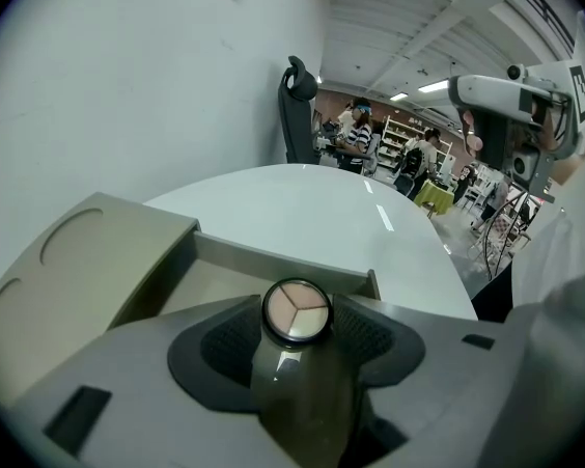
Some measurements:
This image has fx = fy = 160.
Q: Does the round compact located at x=296, y=308 or the surface at x=400, y=94 sit farther from the camera?
A: the surface at x=400, y=94
Q: depth check: the surface at x=335, y=193 beyond the single beige box located at x=277, y=260?
A: yes
Q: Please report the distance between the lens and the surface at x=177, y=282.
A: 11 cm
Q: How much farther away does the surface at x=241, y=90 sit than the surface at x=195, y=100?
A: 12 cm
Q: For this image, is the surface at x=215, y=181 less than 15 cm away from the camera?
A: no
Q: How far is the single beige box located at x=277, y=260 away from the round compact located at x=296, y=308?
A: 4 cm
Q: What distance separates the surface at x=408, y=249 from the surface at x=241, y=90?
A: 61 cm
Q: The surface at x=215, y=181 is how far from the surface at x=335, y=193?
A: 25 cm
